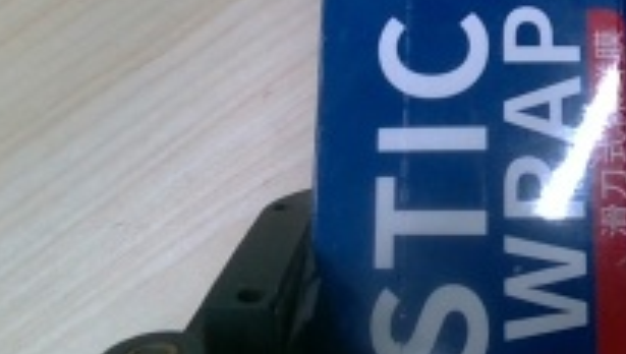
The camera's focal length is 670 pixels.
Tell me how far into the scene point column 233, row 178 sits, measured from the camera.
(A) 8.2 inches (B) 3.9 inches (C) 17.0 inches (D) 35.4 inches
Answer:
A
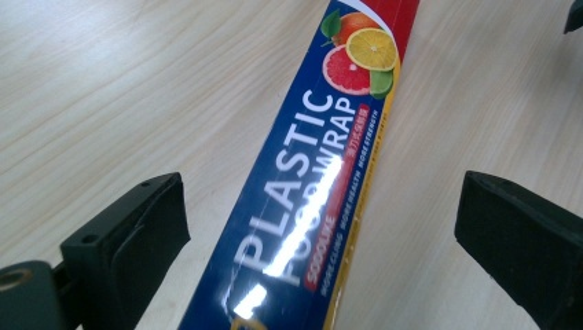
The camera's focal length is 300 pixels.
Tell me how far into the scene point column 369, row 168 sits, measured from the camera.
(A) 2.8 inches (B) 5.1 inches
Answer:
B
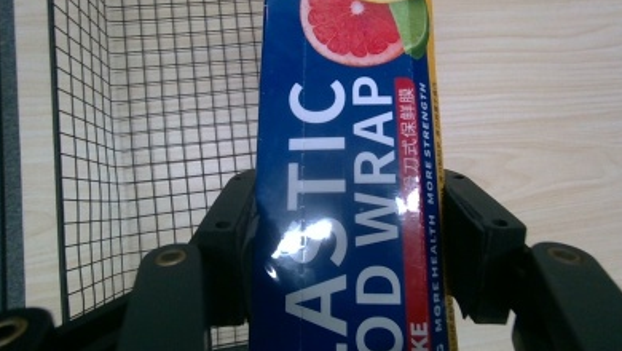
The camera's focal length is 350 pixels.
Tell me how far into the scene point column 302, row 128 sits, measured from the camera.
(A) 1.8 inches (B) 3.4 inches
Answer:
B
